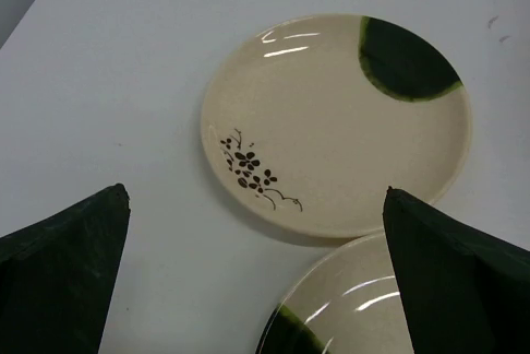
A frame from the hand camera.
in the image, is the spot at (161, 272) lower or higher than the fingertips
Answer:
lower
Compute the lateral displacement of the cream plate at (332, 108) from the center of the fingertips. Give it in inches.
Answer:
right: 1.6
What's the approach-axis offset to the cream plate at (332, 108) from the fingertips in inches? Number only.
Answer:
4.2
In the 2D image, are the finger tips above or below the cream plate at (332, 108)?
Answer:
below
